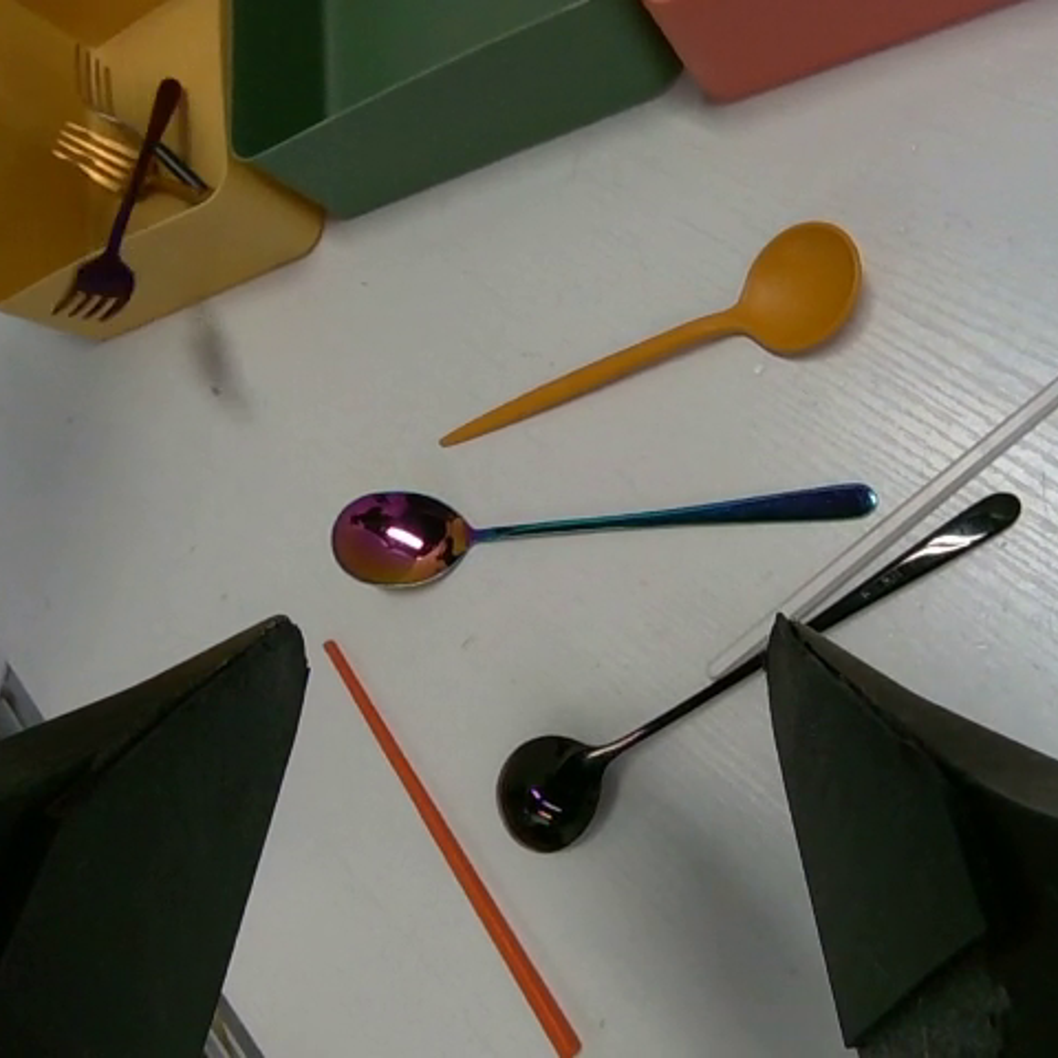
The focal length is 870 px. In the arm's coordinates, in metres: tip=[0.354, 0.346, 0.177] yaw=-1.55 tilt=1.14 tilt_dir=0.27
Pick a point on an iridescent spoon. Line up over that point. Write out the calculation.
Iridescent spoon: pixel (391, 538)
Where the gripper would land: (774, 671)
Gap right in the image ~ -0.144 m
Gap up in the image ~ 0.052 m
Image right, in the arm's axes = (cos(yaw), sin(yaw)) = (cos(-1.55), sin(-1.55)) = (0.021, -1.000)
Image up, in the arm's axes = (-sin(yaw), cos(yaw)) = (1.000, 0.021)
Move = gap right * image right + gap up * image up = -0.144 * (0.021, -1.000) + 0.052 * (1.000, 0.021) = (0.049, 0.145) m
New position = tip + move = (0.354, 0.346) + (0.049, 0.145) = (0.403, 0.491) m
Length of the move = sqrt(0.049**2 + 0.145**2) = 0.153 m
Lined up to begin with (within 0.02 m)? 0.153 >= 0.02, so no
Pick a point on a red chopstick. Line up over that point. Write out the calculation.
Red chopstick: pixel (558, 1023)
Where the gripper would land: (774, 671)
Gap right in the image ~ -0.084 m
Gap up in the image ~ -0.124 m
Image right, in the arm's axes = (cos(yaw), sin(yaw)) = (cos(-1.55), sin(-1.55)) = (0.021, -1.000)
Image up, in the arm's axes = (-sin(yaw), cos(yaw)) = (1.000, 0.021)
Move = gap right * image right + gap up * image up = -0.084 * (0.021, -1.000) + (-0.124) * (1.000, 0.021) = (-0.126, 0.081) m
New position = tip + move = (0.354, 0.346) + (-0.126, 0.081) = (0.228, 0.427) m
Length of the move = sqrt((-0.126)**2 + 0.081**2) = 0.150 m
Lined up to begin with (within 0.02 m)? 0.150 >= 0.02, so no
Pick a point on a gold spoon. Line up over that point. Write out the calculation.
Gold spoon: pixel (799, 296)
Where the gripper would land: (774, 671)
Gap right in the image ~ 0.017 m
Gap up in the image ~ 0.123 m
Image right, in the arm's axes = (cos(yaw), sin(yaw)) = (cos(-1.55), sin(-1.55)) = (0.021, -1.000)
Image up, in the arm's axes = (-sin(yaw), cos(yaw)) = (1.000, 0.021)
Move = gap right * image right + gap up * image up = 0.017 * (0.021, -1.000) + 0.123 * (1.000, 0.021) = (0.123, -0.014) m
New position = tip + move = (0.354, 0.346) + (0.123, -0.014) = (0.477, 0.332) m
Length of the move = sqrt(0.123**2 + (-0.014)**2) = 0.124 m
Lined up to begin with (within 0.02 m)? 0.124 >= 0.02, so no
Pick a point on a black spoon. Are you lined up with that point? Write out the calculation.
Black spoon: pixel (554, 772)
Where the gripper would land: (774, 671)
Gap right in the image ~ -0.078 m
Gap up in the image ~ -0.035 m
Image right, in the arm's axes = (cos(yaw), sin(yaw)) = (cos(-1.55), sin(-1.55)) = (0.021, -1.000)
Image up, in the arm's axes = (-sin(yaw), cos(yaw)) = (1.000, 0.021)
Move = gap right * image right + gap up * image up = -0.078 * (0.021, -1.000) + (-0.035) * (1.000, 0.021) = (-0.037, 0.077) m
New position = tip + move = (0.354, 0.346) + (-0.037, 0.077) = (0.317, 0.423) m
Length of the move = sqrt((-0.037)**2 + 0.077**2) = 0.085 m
Lined up (within 0.02 m)? 0.085 >= 0.02, so no
